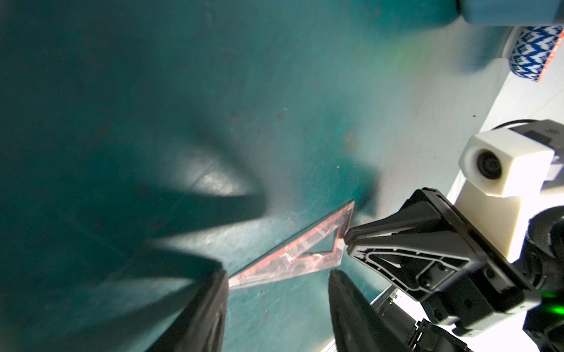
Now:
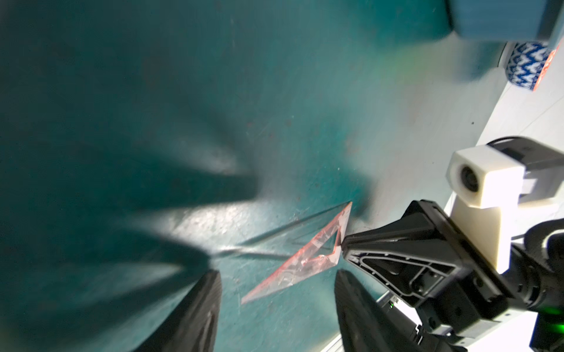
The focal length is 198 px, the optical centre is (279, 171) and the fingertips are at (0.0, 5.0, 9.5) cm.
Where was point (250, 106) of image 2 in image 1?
[234, 95]
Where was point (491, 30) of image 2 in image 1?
[502, 12]
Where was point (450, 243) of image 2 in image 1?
[462, 235]
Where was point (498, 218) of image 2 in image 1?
[516, 208]
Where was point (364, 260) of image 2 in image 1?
[370, 256]
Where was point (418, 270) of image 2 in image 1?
[427, 264]
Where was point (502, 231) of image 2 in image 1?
[518, 221]
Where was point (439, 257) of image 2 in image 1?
[452, 250]
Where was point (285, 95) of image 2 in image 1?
[275, 84]
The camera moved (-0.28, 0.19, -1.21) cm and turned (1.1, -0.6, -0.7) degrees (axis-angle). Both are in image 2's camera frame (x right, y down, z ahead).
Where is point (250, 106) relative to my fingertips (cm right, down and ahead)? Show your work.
In image 1: (234, 95)
Lens distortion: small
With the camera's turn undone = (234, 95) rotated by (-1.1, 0.6, 0.7) degrees = (237, 99)
Shift in x = 237 − 250 = -13 px
Pixels from centre = 237 − 279 = -42 px
Depth = (focal length × move right − pixels from centre × move ahead) / shift = (198 × (-0.28) − (-42) × (-1.21)) / (-13) = (-55.44 − 50.82) / (-13) = -106.26 / (-13) = 8.2 cm
Right of the camera ≈ -1.2 cm
Down from the camera ≈ -2.5 cm
Offset = (right, down, depth) − fingertips = (-1.2, -2.5, 8.2) − (0.0, 5.0, 9.5) = (-1.2, -7.5, -1.3) cm
Is that point where the fingertips would close? no
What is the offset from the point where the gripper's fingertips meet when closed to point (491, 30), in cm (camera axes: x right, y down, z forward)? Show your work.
In image 1: (502, 12)
Lens distortion: small
With the camera's turn undone = (502, 12) rotated by (-1.1, 0.6, 0.7) degrees = (505, 19)
Shift in x = 505 − 491 = 14 px
Pixels from centre = 505 − 279 = 226 px
Depth = (focal length × move right − pixels from centre × move ahead) / shift = (198 × (-0.28) − 226 × (-1.21)) / 14 = (-55.44 − (-273.46)) / 14 = 218.02 / 14 = 15.6 cm
Right of the camera ≈ 16.8 cm
Down from the camera ≈ -10.5 cm
Offset = (right, down, depth) − fingertips = (16.8, -10.5, 15.6) − (0.0, 5.0, 9.5) = (16.8, -15.5, 6.1) cm
Is that point where the fingertips would close? no
